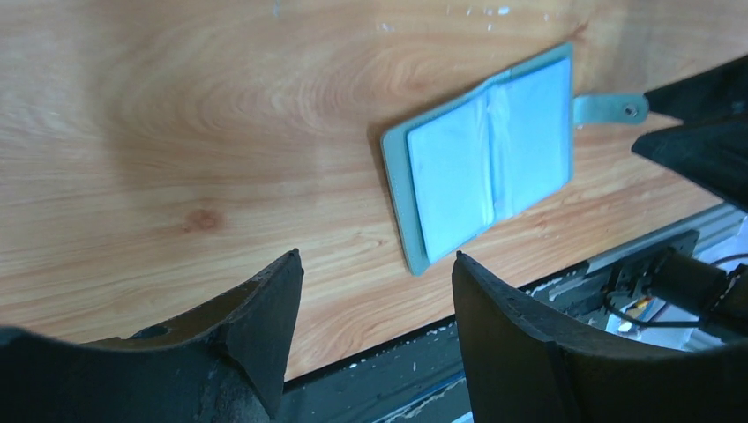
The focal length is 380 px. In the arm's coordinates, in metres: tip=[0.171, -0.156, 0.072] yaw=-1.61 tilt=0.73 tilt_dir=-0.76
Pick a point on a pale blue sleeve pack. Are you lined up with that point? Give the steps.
Pale blue sleeve pack: pixel (479, 158)
Spot straight below the gripper: (316, 210)
Error right in the image ≈ 0.106 m
Error up in the image ≈ 0.019 m
Image right, in the arm's axes = (cos(yaw), sin(yaw)) = (cos(-1.61), sin(-1.61)) = (-0.039, -0.999)
Image up, in the arm's axes = (-sin(yaw), cos(yaw)) = (0.999, -0.039)
Move = error right × image right + error up × image up = 0.106 × (-0.039, -0.999) + 0.019 × (0.999, -0.039) = (0.015, -0.107) m
Target = tip + move = (0.171, -0.156) + (0.015, -0.107) = (0.186, -0.263) m
Length of the move = √(0.015² + (-0.107)²) = 0.108 m
Lined up (within 0.02 m)? 0.108 ≥ 0.02, so no
